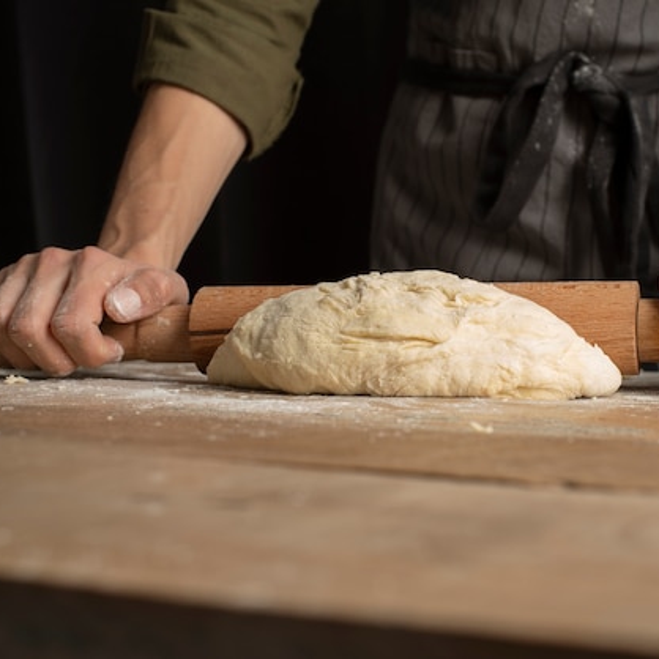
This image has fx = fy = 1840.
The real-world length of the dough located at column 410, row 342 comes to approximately 181 millimeters.
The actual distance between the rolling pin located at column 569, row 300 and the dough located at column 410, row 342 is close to 87 millimeters.
